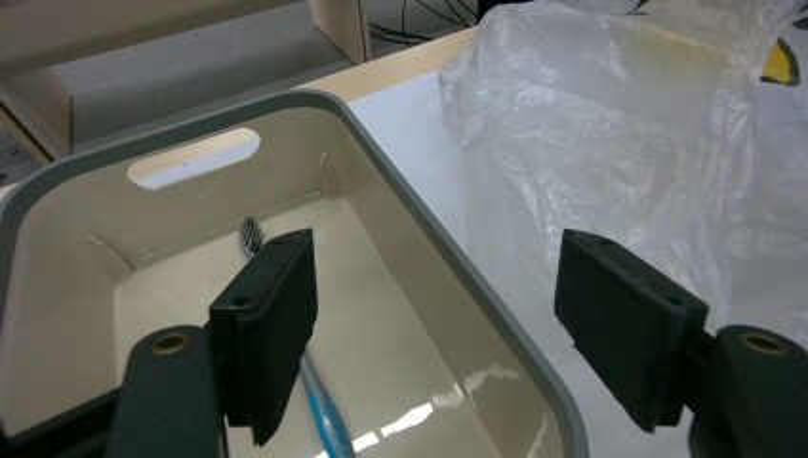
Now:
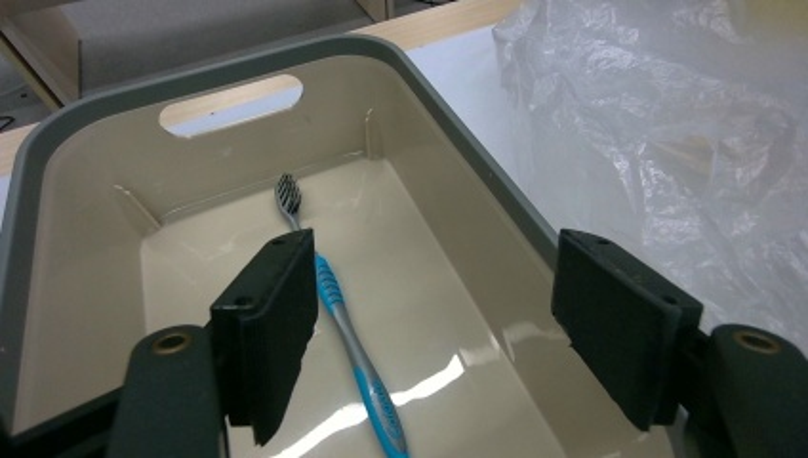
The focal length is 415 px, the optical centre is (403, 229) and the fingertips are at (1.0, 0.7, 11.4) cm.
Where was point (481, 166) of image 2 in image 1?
[407, 201]
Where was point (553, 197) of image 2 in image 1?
[483, 224]
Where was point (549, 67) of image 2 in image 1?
[481, 106]
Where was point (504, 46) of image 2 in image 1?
[445, 88]
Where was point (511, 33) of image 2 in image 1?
[453, 75]
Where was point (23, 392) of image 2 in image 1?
out of view
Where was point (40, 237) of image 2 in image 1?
[13, 289]
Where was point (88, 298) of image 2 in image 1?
[59, 344]
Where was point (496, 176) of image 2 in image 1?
[418, 209]
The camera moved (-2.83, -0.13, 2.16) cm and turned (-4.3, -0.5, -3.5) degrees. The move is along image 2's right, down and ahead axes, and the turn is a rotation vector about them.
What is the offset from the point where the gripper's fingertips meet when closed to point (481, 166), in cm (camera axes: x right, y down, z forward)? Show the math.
Same point in image 1: (407, 201)
Lens distortion: small
Without the rotation = (407, 201) rotated by (4.3, 0.5, 3.5) degrees = (413, 170)
Shift in x = 413 - 481 = -68 px
Pixels from centre = 413 - 403 = 10 px
Depth = (focal length × move right - pixels from centre × move ahead) / shift = (415 × (-2.83) - 10 × 2.16) / (-68) = (-1174.45 - 21.6) / (-68) = -1196.05 / (-68) = 17.6 cm
Right of the camera = (x - centre x) × depth / focal length = (481 - 403) × 17.6 / 415 = 3.3 cm
Down from the camera = (y - centre y) × depth / focal length = (166 - 229) × 17.6 / 415 = -2.7 cm
Offset = (right, down, depth) - fingertips = (3.3, -2.7, 17.6) - (1.0, 0.7, 11.4) = (2.3, -3.4, 6.2) cm
Would closing now pinch that exact spot? no
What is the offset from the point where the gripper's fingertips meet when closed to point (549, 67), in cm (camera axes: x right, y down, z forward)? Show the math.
Same point in image 1: (481, 106)
Lens distortion: small
Without the rotation = (481, 106) rotated by (4.3, 0.5, 3.5) degrees = (495, 76)
Shift in x = 495 - 549 = -54 px
Pixels from centre = 495 - 403 = 92 px
Depth = (focal length × move right - pixels from centre × move ahead) / shift = (415 × (-2.83) - 92 × 2.16) / (-54) = (-1174.45 - 198.72) / (-54) = -1373.17 / (-54) = 25.4 cm
Right of the camera = (x - centre x) × depth / focal length = (549 - 403) × 25.4 / 415 = 8.9 cm
Down from the camera = (y - centre y) × depth / focal length = (67 - 229) × 25.4 / 415 = -9.9 cm
Offset = (right, down, depth) - fingertips = (8.9, -9.9, 25.4) - (1.0, 0.7, 11.4) = (7.9, -10.6, 14.0) cm
Would closing now pinch that exact spot? no
